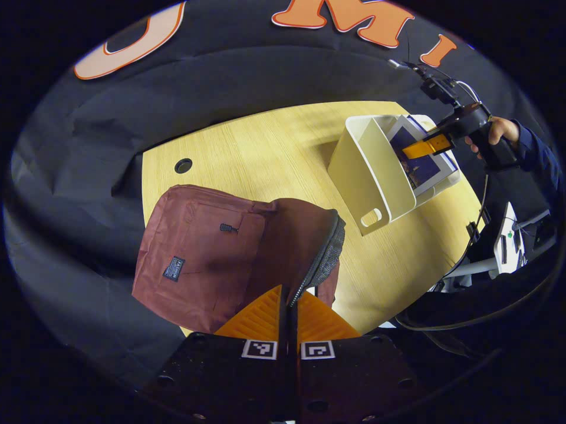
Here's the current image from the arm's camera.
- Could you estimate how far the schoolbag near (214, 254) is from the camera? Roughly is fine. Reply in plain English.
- The z-distance from the camera to the schoolbag near (214, 254) is 34 cm.
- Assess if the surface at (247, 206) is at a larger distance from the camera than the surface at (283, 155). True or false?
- False
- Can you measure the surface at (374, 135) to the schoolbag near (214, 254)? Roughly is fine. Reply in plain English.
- Between the surface at (374, 135) and the schoolbag near (214, 254), the distance is 45 cm.
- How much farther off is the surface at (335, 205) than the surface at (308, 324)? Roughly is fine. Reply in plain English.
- From the viewpoint, the surface at (335, 205) is farther than the surface at (308, 324) by approximately 38 cm.
